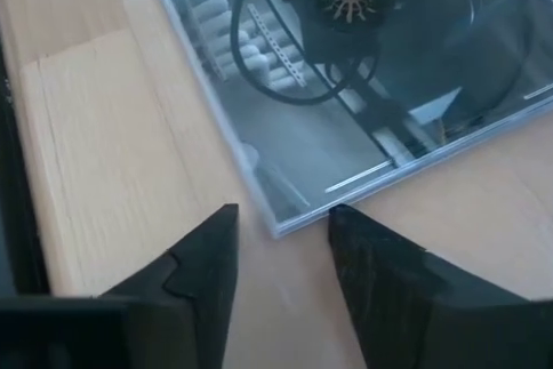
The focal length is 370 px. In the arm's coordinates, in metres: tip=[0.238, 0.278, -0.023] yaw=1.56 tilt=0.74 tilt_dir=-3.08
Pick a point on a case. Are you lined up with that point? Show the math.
Case: at (373, 61)
Spot straight below the gripper: (294, 227)
Error right in the image ≈ 0.027 m
Error up in the image ≈ 0.053 m
Image right, in the arm's axes = (cos(yaw), sin(yaw)) = (cos(1.56), sin(1.56)) = (0.011, 1.000)
Image up, in the arm's axes = (-sin(yaw), cos(yaw)) = (-1.000, 0.011)
Move = error right × image right + error up × image up = 0.027 × (0.011, 1.000) + 0.053 × (-1.000, 0.011) = (-0.053, 0.028) m
New position = tip + move = (0.238, 0.278) + (-0.053, 0.028) = (0.185, 0.306) m
Distance to move = √((-0.053)² + 0.028²) = 0.060 m
Lined up (within 0.02 m)? 0.060 ≥ 0.02, so no
